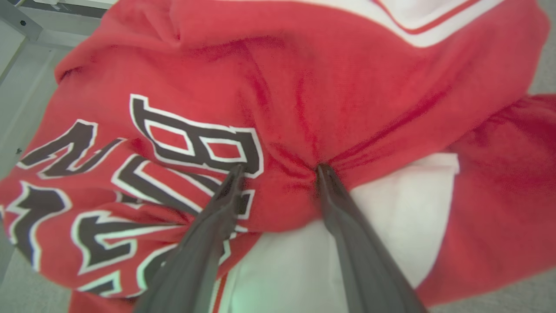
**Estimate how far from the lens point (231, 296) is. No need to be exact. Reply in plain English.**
From the viewpoint of this photo, point (231, 296) is 10 cm away.

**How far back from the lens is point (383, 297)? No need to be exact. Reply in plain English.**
Point (383, 297) has a depth from the camera of 6 cm.

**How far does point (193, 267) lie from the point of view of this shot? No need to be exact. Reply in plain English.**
From the viewpoint of this photo, point (193, 267) is 6 cm away.

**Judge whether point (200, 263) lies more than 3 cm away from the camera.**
yes

